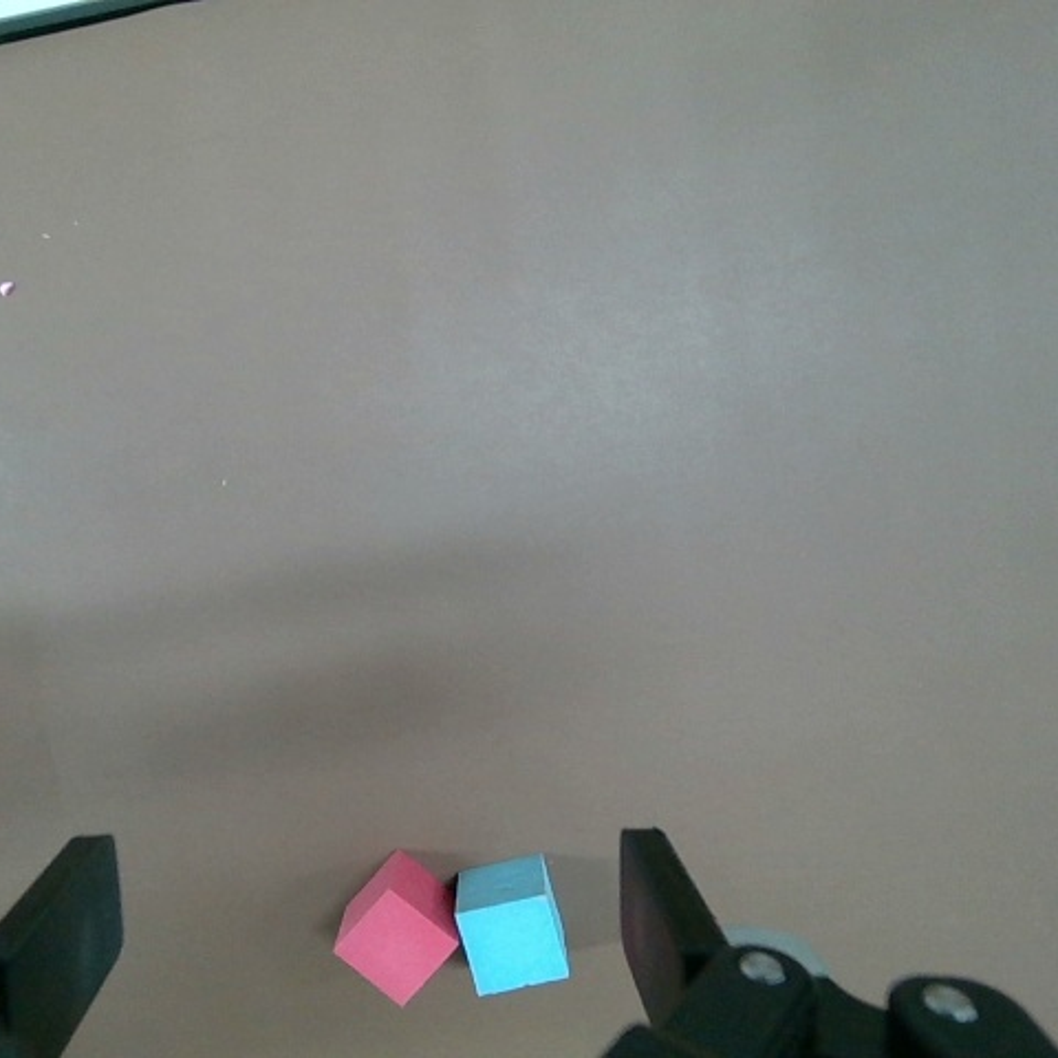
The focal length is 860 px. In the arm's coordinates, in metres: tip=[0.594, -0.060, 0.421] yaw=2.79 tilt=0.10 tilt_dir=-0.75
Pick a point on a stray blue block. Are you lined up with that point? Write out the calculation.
Stray blue block: pixel (508, 915)
Where the gripper would land: (464, 571)
Offset right in the picture ≈ 0.028 m
Offset up in the picture ≈ -0.219 m
Picture right, in the arm's axes = (cos(yaw), sin(yaw)) = (cos(2.79), sin(2.79)) = (-0.939, 0.344)
Picture up, in the arm's axes = (-sin(yaw), cos(yaw)) = (-0.344, -0.939)
Move = offset right × picture right + offset up × picture up = 0.028 × (-0.939, 0.344) + (-0.219) × (-0.344, -0.939) = (0.049, 0.215) m
Goal = tip + move = (0.594, -0.060) + (0.049, 0.215) = (0.643, 0.155) m
Length of the move = √(0.049² + 0.215²) = 0.221 m
Lined up (within 0.02 m)? 0.221 ≥ 0.02, so no
